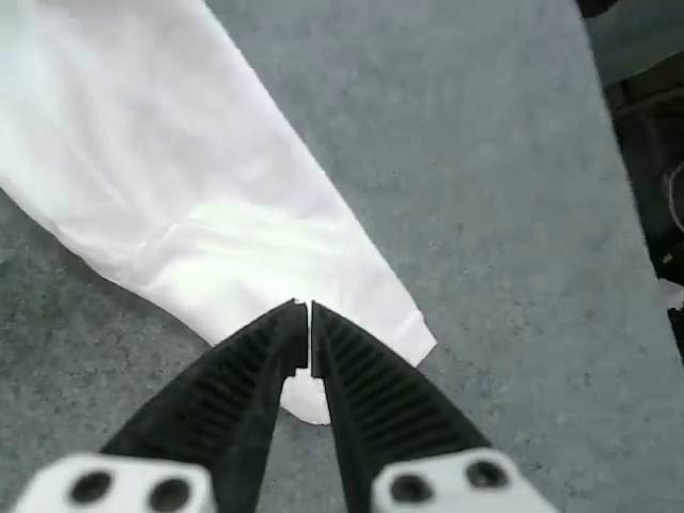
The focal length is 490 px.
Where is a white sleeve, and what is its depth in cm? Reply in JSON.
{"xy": [151, 150], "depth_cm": 27.7}
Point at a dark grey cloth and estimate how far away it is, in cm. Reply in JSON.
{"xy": [452, 117], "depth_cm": 34.3}
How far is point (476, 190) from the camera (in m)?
0.348
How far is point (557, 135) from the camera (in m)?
0.372
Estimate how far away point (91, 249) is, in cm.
25.1
